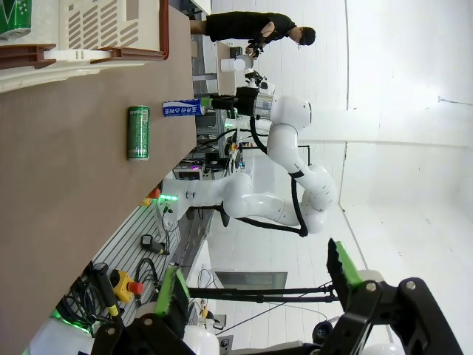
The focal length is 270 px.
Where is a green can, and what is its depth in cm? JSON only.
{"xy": [138, 132], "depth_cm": 60.9}
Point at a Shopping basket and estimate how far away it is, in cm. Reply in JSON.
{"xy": [141, 54], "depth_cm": 26.6}
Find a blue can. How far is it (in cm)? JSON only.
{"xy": [183, 109], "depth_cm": 81.2}
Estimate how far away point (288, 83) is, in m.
3.79
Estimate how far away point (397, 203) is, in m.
4.15
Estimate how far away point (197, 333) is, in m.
0.43
